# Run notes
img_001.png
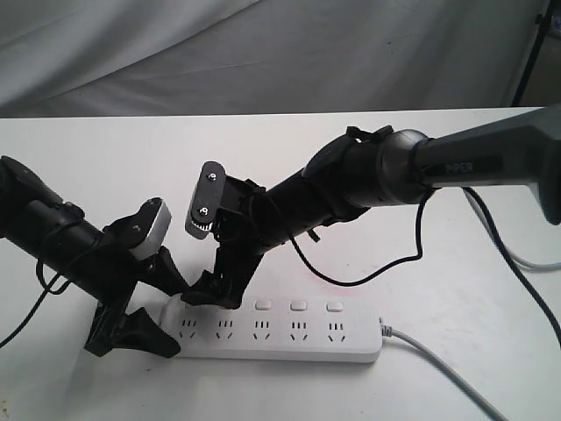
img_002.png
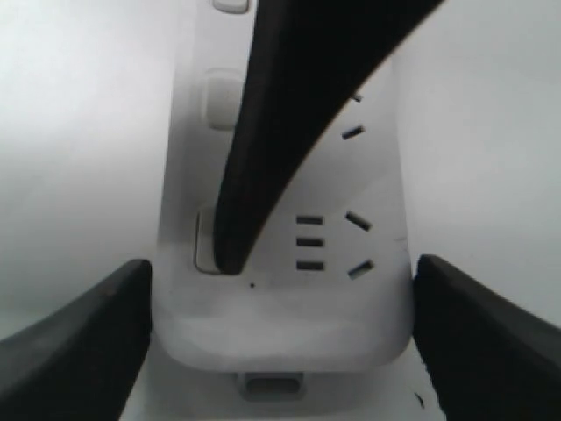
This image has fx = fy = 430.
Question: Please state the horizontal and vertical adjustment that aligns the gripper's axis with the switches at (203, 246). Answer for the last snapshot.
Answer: The sideways and vertical offset from the gripper's axis to the switches at (203, 246) is 21 mm to the left and 18 mm up.

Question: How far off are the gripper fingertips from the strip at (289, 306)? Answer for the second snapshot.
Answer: The strip at (289, 306) lies roughly 8 mm from the fingertips.

